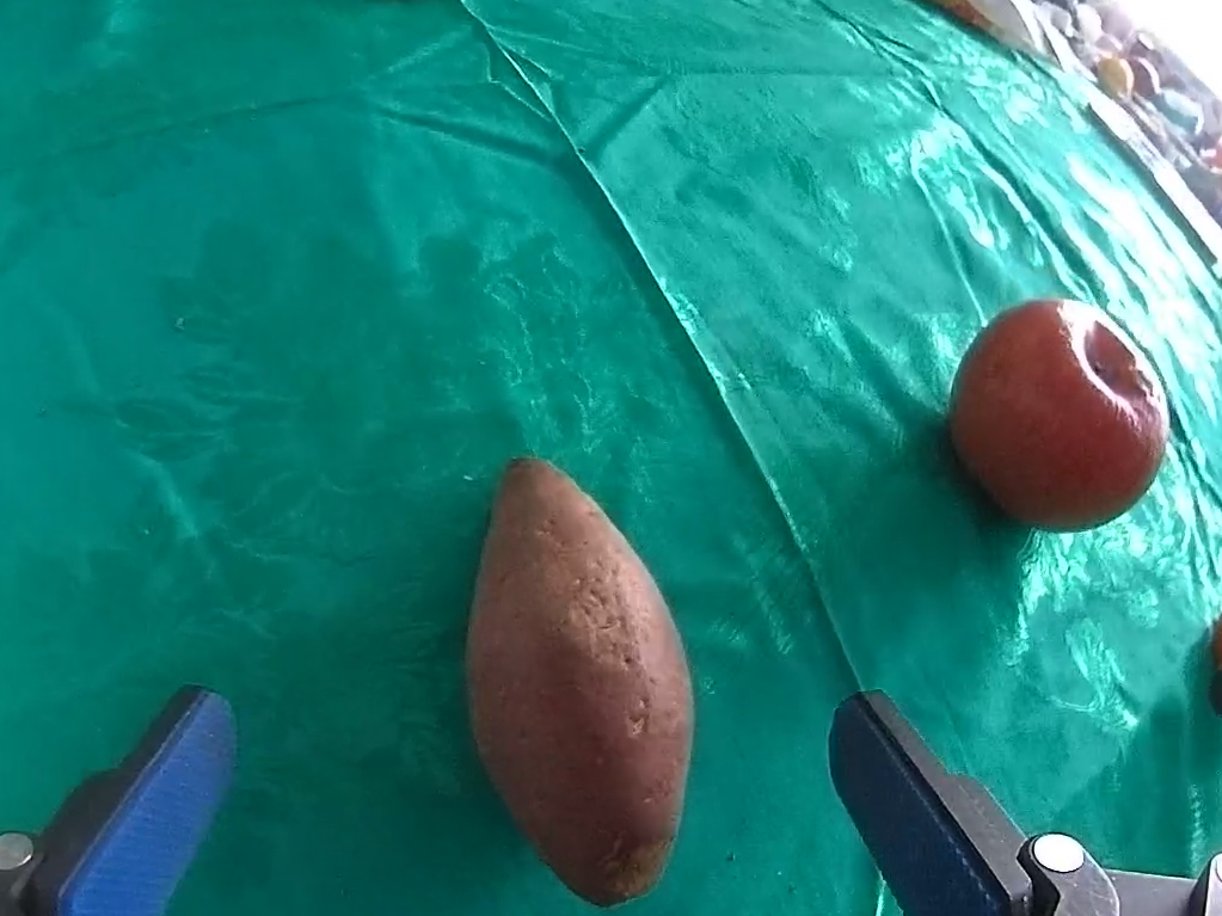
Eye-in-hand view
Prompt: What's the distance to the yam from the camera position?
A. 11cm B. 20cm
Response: A.

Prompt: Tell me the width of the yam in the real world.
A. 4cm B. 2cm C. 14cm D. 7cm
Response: A.

